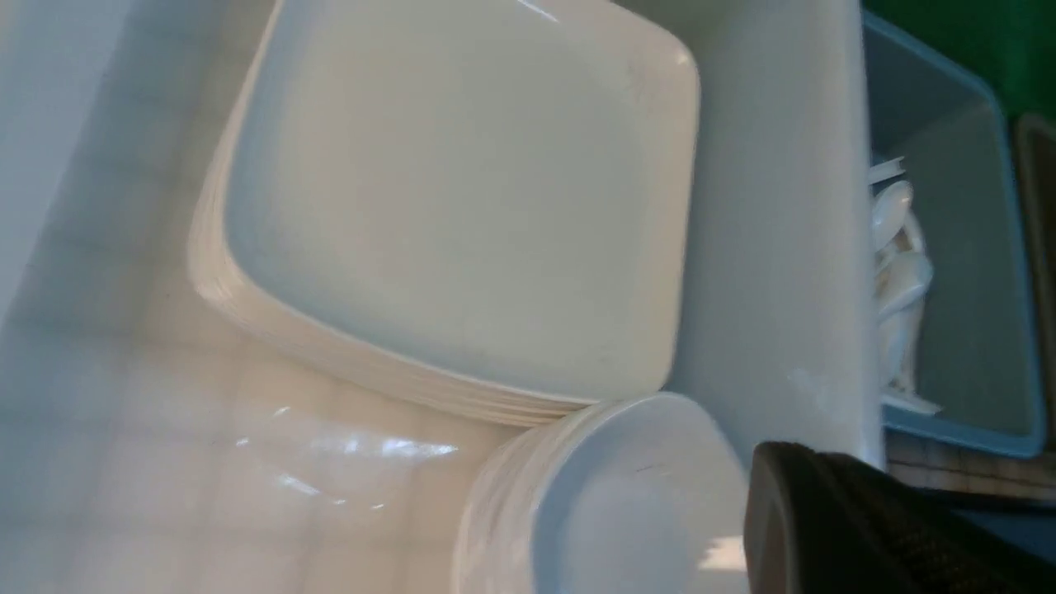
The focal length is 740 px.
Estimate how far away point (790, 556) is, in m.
0.081
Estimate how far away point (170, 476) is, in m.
0.337
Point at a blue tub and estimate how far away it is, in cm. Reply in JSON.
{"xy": [973, 288], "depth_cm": 57.6}
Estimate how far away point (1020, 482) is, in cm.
67.9
